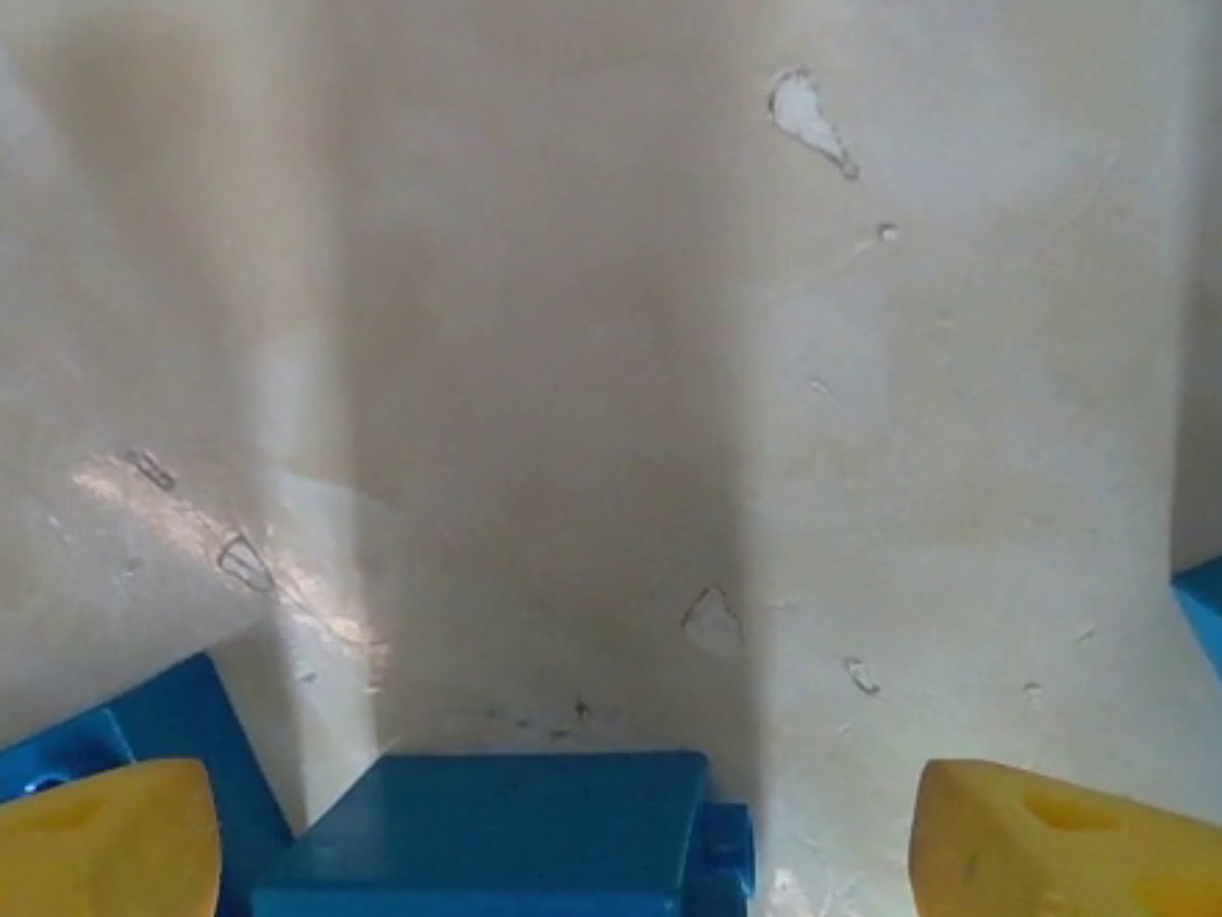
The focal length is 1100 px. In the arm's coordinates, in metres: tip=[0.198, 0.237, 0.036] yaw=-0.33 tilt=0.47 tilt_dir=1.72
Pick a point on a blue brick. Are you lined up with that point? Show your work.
Blue brick: pixel (504, 907)
Going straight down, the gripper lands at: (622, 713)
Offset right in the image ≈ -0.005 m
Offset up in the image ≈ -0.008 m
Image right, in the arm's axes = (cos(yaw), sin(yaw)) = (cos(-0.33), sin(-0.33)) = (0.946, -0.324)
Image up, in the arm's axes = (-sin(yaw), cos(yaw)) = (0.324, 0.946)
Move = offset right × image right + offset up × image up = -0.005 × (0.946, -0.324) + (-0.008) × (0.324, 0.946) = (-0.007, -0.006) m
Goal = tip + move = (0.198, 0.237) + (-0.007, -0.006) = (0.191, 0.231) m
Distance to move = √((-0.007)² + (-0.006)²) = 0.009 m
Lined up (within 0.02 m)? 0.009 < 0.02, so yes
